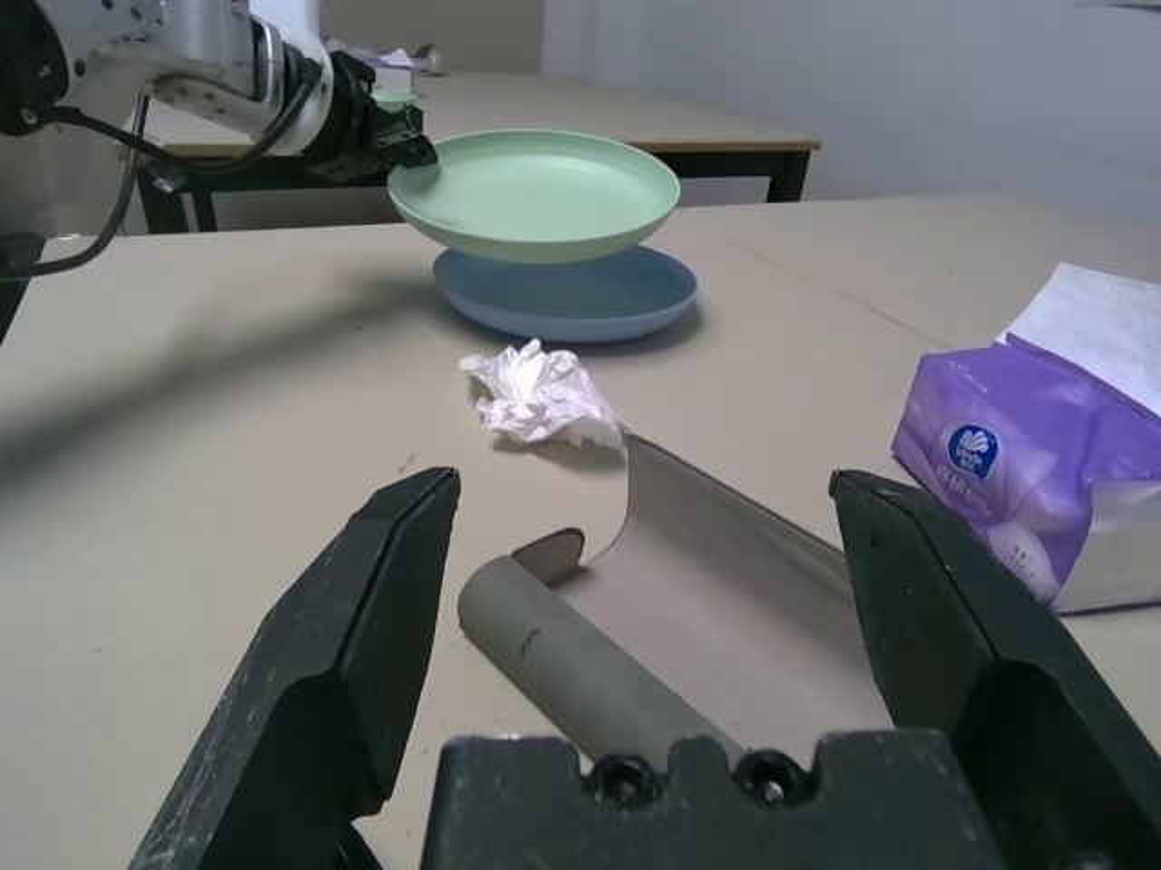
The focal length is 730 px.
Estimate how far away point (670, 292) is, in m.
0.547
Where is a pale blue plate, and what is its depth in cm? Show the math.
Location: (566, 292)
Opposite edges: (444, 298), (696, 293)
Apparent span = √((696 − 444)² + (298 − 293)²) = 252 px
Physical span ≈ 18.0 cm
Depth = focal length × physical span ÷ apparent span = 730 × 18.0 ÷ 252 = 52.1 cm
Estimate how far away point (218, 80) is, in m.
0.375
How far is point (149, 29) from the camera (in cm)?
33.4
